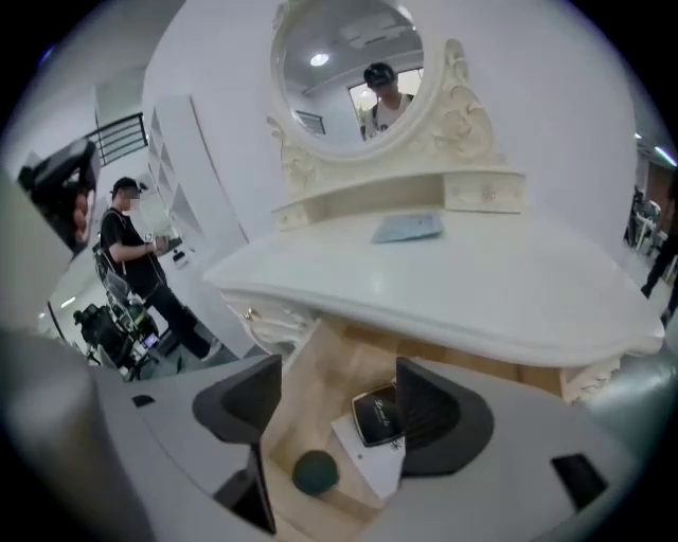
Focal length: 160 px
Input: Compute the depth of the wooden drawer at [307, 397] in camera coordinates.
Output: approx. 19.7 cm
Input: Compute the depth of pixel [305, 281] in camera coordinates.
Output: approx. 21.3 cm
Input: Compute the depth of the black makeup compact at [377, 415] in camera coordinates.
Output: approx. 15.2 cm
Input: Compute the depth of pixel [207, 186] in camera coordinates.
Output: approx. 78.4 cm
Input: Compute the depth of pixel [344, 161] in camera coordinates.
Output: approx. 41.9 cm
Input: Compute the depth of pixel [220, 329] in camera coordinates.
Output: approx. 92.9 cm
